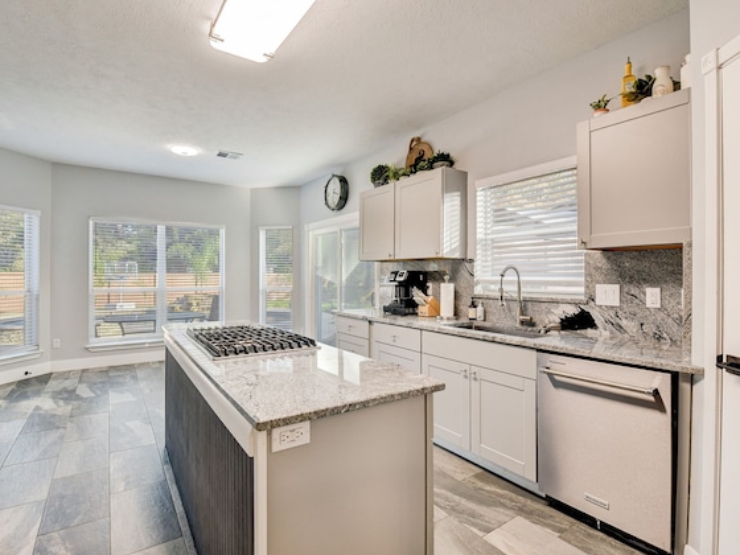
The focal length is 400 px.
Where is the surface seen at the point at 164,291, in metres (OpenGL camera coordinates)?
(-3.04, -0.20, -5.73)

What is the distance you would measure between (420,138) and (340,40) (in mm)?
1652

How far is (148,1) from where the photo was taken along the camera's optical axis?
2041 millimetres

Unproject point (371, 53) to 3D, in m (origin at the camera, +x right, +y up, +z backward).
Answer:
(0.01, 1.46, -2.58)

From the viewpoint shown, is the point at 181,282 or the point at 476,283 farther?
the point at 181,282

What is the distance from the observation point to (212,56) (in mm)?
2565

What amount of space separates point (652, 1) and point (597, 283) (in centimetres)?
154

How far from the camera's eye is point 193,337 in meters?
2.23

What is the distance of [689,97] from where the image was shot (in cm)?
190

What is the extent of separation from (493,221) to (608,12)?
1.46m

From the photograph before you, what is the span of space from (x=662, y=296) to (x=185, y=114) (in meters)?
3.80

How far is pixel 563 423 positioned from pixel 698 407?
603mm

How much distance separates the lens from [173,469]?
2473 mm

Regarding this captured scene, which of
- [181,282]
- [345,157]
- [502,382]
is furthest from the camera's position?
[181,282]

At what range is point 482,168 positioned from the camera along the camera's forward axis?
3.34m

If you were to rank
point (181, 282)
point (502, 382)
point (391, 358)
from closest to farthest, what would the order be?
point (502, 382) < point (391, 358) < point (181, 282)

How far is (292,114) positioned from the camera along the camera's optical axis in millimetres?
3532

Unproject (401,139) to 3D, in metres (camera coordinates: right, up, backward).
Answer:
(0.32, 1.45, -4.20)

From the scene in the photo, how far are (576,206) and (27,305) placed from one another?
19.8 feet

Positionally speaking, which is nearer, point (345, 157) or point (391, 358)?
point (391, 358)

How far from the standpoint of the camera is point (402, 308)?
3.75 meters

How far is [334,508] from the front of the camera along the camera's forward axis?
1.28 metres

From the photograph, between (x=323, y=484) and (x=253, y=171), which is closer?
(x=323, y=484)
